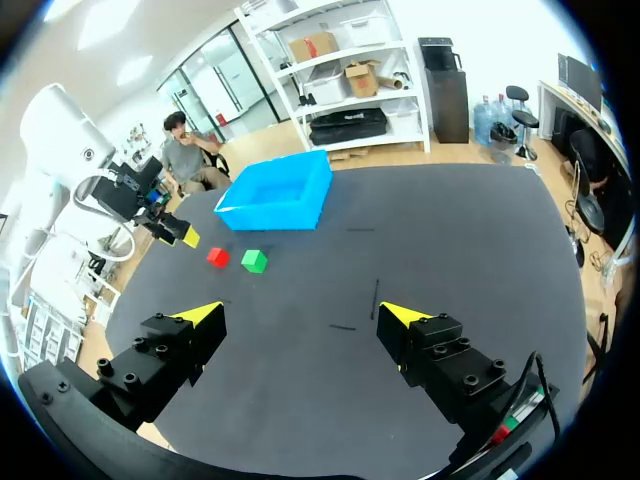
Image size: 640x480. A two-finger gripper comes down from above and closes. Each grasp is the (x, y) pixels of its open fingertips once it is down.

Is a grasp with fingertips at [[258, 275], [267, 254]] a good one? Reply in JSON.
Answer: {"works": true}

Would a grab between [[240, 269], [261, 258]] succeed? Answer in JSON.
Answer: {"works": false, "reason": "finger_hits_object"}

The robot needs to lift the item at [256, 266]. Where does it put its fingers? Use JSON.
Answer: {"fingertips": [[251, 282], [262, 247]]}

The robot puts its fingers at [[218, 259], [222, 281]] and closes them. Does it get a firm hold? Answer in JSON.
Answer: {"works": false, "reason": "finger_hits_object"}

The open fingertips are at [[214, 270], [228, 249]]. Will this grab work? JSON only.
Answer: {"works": true}

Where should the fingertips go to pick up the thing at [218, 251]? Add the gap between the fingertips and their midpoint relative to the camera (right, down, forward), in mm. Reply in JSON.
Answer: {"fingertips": [[211, 269], [229, 248]], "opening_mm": 60, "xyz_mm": [-188, 56, 422]}

